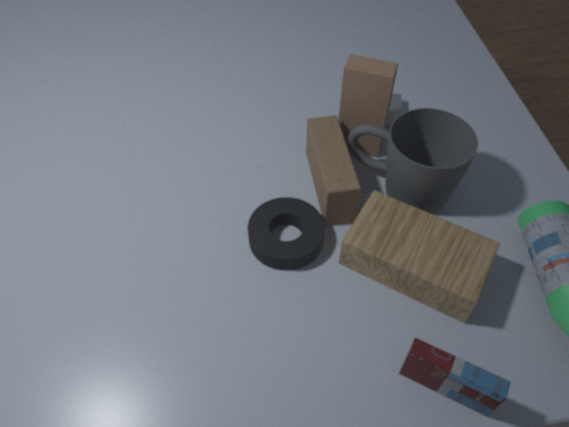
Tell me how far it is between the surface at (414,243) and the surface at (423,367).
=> Approx. 4 inches.
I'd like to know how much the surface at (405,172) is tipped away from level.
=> Approx. 86°.
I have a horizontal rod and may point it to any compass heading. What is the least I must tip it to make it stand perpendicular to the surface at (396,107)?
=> Approx. 90°.
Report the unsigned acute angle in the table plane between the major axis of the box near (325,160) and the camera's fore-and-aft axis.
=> Approx. 8°.
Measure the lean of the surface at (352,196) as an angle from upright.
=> Approx. 0°.
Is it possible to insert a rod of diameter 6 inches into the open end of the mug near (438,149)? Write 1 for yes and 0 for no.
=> 0
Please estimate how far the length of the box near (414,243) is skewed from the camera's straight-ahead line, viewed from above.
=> Approx. 59°.
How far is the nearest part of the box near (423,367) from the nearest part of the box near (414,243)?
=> Approx. 2 inches.
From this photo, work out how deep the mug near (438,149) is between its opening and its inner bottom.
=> Approx. 3 inches.
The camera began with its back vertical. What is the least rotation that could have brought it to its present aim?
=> Approx. 52°.
